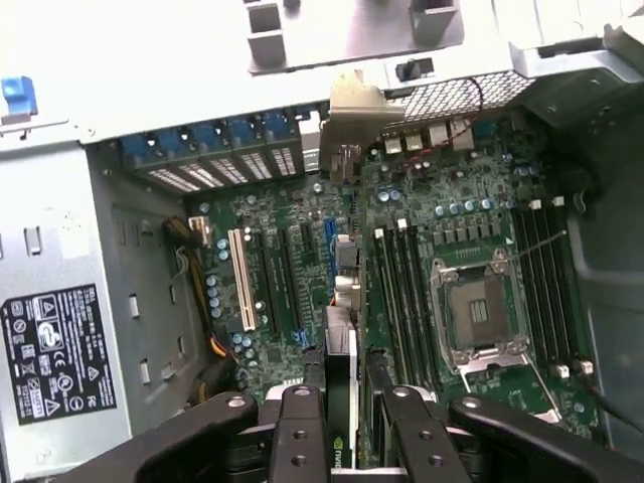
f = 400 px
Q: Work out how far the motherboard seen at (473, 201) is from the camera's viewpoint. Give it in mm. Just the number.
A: 350
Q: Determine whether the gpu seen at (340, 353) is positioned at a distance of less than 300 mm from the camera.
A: yep
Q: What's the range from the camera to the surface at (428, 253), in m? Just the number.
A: 0.348
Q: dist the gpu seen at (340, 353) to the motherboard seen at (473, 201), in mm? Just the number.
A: 259
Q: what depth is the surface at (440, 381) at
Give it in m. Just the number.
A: 0.341
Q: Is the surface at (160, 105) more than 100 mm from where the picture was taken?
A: yep
